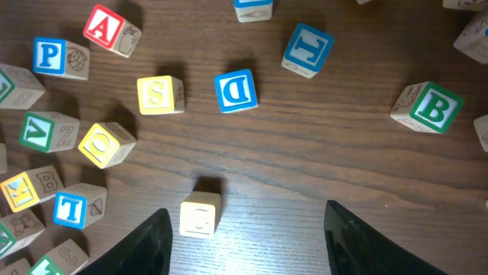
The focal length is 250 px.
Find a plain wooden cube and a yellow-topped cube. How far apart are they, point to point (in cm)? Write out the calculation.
Plain wooden cube: at (23, 90), depth ≈ 22.5 cm
Yellow-topped cube: at (160, 88), depth ≈ 20.4 cm
Difference across the image ≈ 13.3 cm
Depth difference = 22.5 - 20.4 = 2.1 cm
Distance = √(difference across the image² + depth difference²) = √(13.3² + 2.1²) = 13.5 cm
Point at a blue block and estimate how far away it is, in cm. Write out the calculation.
Pixel: (234, 83)
Edges: (231, 73), (240, 110)
Apparent span = √((240 - 231)² + (110 - 73)²) = 38 px
Real span ≈ 3.0 cm
Depth = focal length · real span / apparent span = 250 · 3.0 / 38 = 19.7 cm
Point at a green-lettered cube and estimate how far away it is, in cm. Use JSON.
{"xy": [428, 107], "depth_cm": 18.5}
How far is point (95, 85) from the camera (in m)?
0.241
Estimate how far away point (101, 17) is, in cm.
20.5
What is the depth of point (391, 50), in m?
0.213
